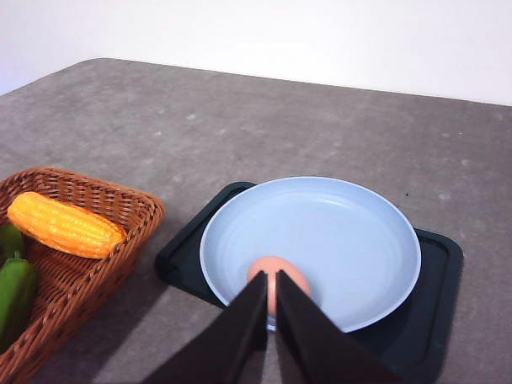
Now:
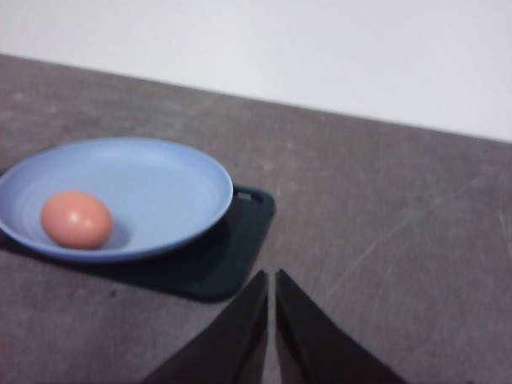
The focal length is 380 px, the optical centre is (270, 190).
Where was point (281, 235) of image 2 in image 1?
[476, 299]
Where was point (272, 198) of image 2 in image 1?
[459, 247]
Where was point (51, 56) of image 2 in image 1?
[209, 64]
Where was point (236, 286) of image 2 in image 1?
[437, 373]
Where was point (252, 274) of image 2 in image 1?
[449, 356]
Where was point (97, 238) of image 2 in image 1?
hidden
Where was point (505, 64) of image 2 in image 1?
out of view
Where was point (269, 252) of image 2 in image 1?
[465, 323]
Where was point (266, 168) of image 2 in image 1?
[442, 198]
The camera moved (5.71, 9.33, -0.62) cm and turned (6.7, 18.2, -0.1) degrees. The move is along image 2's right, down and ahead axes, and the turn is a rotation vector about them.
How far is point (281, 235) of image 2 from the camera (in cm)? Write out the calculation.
Same point in image 1: (476, 299)
Lens distortion: small
Corrected for the turn = (476, 299) rotated by (-6.7, -18.2, 0.1) degrees = (343, 334)
Shift in y = 334 − 235 = 99 px
Pixels from centre = 334 − 190 = 144 px
Depth = (focal length × move down − pixels from centre × move ahead) / shift = (380 × 9.33 − 144 × (-0.62)) / 99 = (3545.4 − (-89.28)) / 99 = 3634.68 / 99 = 36.7 cm
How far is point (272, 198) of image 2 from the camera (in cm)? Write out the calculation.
Same point in image 1: (459, 247)
Lens distortion: small
Corrected for the turn = (459, 247) rotated by (-6.7, -18.2, 0.1) degrees = (327, 286)
Shift in y = 286 − 198 = 88 px
Pixels from centre = 286 − 190 = 96 px
Depth = (focal length × move down − pixels from centre × move ahead) / shift = (380 × 9.33 − 96 × (-0.62)) / 88 = (3545.4 − (-59.52)) / 88 = 3604.92 / 88 = 41.0 cm
